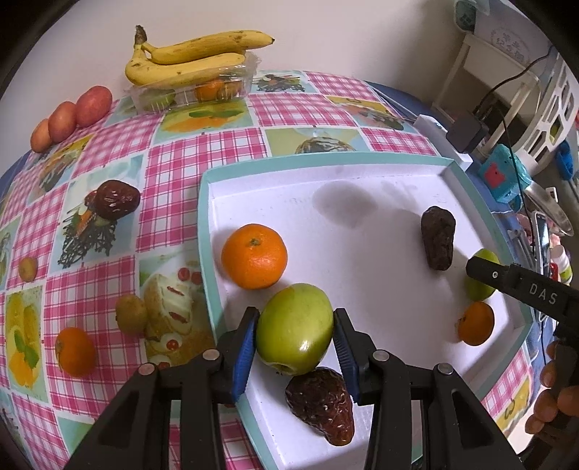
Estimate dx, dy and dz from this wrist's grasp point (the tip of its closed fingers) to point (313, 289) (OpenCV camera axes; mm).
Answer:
(10, -18, -22)

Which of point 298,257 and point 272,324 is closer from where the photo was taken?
point 272,324

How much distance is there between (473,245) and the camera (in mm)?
187

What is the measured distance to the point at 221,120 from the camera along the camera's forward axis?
0.681ft

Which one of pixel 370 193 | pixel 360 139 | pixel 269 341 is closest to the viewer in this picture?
pixel 269 341

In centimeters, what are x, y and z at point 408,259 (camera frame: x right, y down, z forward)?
(9.4, 0.4, 16.4)

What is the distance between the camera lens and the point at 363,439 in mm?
101

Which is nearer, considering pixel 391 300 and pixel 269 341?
pixel 269 341

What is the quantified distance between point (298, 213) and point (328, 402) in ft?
0.43

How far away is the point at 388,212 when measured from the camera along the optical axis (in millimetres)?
183

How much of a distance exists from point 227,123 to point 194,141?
0.04 meters

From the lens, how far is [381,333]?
13.6 centimetres

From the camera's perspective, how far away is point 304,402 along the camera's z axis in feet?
0.28

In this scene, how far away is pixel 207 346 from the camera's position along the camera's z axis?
12.0cm

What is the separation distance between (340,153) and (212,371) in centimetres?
17.6

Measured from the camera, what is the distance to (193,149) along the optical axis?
183mm

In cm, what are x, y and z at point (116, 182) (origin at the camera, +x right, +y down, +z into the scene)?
(-14.5, -5.9, 13.2)

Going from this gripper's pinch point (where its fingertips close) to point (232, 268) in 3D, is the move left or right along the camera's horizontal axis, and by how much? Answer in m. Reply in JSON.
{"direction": "left", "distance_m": 0.032}

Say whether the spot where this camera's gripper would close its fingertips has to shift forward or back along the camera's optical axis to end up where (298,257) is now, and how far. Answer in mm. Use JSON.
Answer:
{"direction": "forward", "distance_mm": 22}

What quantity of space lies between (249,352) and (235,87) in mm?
304

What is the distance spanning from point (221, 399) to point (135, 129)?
303 millimetres

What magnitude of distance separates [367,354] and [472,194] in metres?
0.25

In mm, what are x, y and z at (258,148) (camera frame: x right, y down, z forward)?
(-33, -101, 192)

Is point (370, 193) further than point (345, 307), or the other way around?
point (370, 193)

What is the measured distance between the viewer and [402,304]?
0.15 m

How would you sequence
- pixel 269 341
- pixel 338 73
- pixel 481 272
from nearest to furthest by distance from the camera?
pixel 269 341 < pixel 481 272 < pixel 338 73

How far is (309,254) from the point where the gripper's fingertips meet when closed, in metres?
0.04
